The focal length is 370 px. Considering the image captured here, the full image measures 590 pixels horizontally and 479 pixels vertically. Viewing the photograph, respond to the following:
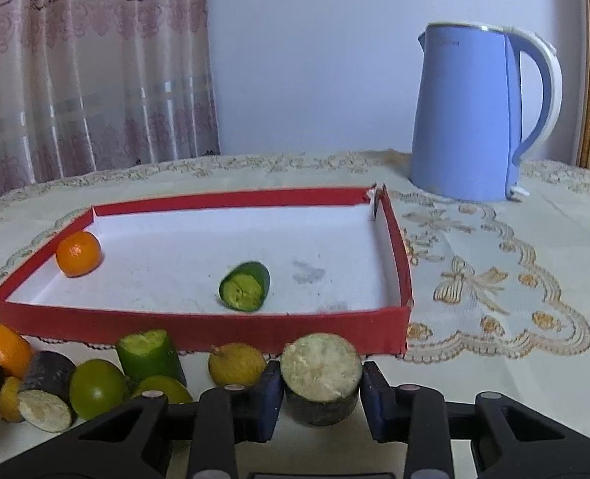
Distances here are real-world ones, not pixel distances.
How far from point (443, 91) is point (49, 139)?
1.032m

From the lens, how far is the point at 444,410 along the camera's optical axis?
7.5cm

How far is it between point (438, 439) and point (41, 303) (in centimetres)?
32.7

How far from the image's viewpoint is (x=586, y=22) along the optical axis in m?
0.554

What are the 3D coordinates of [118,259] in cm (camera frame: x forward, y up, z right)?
(32.4, -1.5, -16.7)

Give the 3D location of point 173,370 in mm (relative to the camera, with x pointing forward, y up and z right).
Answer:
(177, -66, -64)

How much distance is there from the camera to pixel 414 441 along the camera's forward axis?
0.207 feet

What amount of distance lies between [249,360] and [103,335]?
0.357ft

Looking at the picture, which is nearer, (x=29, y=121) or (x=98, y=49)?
(x=29, y=121)

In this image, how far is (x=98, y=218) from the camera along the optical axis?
1.254 ft

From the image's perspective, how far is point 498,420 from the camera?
67 millimetres

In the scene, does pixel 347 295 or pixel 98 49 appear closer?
pixel 347 295

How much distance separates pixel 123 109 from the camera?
3.437 feet

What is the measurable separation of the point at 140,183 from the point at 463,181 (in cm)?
46.9

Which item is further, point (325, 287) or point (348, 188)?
point (348, 188)

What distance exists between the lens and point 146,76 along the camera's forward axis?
112.5cm

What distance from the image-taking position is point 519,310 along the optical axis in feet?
0.746

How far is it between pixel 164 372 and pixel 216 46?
1329 mm

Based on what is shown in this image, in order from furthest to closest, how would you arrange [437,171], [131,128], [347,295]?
1. [131,128]
2. [437,171]
3. [347,295]

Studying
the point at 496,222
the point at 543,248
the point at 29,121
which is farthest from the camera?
the point at 29,121

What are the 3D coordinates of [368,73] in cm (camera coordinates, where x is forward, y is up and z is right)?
(103.3, 50.7, 21.1)

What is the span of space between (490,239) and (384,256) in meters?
0.123

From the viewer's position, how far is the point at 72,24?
2.603ft
